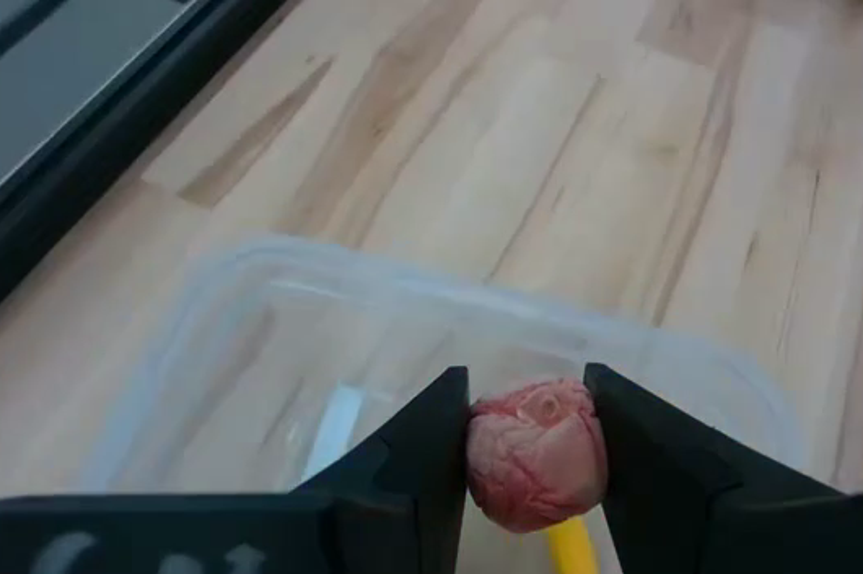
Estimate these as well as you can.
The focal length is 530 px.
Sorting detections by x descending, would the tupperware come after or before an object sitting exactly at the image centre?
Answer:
After
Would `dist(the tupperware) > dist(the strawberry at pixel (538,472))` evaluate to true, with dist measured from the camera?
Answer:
Yes
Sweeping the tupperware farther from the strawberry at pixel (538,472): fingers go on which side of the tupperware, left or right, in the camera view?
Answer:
Right
